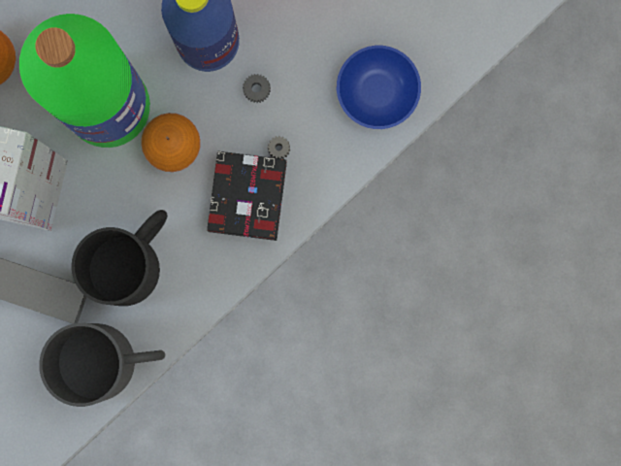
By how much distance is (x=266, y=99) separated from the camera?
1.473 m

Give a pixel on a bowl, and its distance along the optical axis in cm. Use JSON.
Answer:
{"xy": [378, 86], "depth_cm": 147.0}

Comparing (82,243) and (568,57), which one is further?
(568,57)

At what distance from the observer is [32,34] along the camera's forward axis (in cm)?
123.2

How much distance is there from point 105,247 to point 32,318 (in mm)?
104

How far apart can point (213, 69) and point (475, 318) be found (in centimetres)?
86.1

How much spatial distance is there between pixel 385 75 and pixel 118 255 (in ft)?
1.083

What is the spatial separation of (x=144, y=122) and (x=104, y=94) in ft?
0.737

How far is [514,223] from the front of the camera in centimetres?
220.3

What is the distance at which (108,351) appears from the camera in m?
1.452

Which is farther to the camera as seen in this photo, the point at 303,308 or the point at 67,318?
the point at 303,308

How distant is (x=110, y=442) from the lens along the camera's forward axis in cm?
218.0

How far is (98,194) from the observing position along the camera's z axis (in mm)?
1466

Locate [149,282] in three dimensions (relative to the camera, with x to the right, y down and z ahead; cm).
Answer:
(-15.7, 4.9, 139.8)

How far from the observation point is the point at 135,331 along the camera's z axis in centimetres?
145.7

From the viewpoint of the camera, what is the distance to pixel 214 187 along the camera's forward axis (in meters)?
1.438

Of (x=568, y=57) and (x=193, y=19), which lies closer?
(x=193, y=19)

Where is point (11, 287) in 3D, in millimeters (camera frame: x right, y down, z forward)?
(-301, 55, 1438)

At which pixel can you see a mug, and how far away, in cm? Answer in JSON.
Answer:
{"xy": [118, 263], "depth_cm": 145.8}
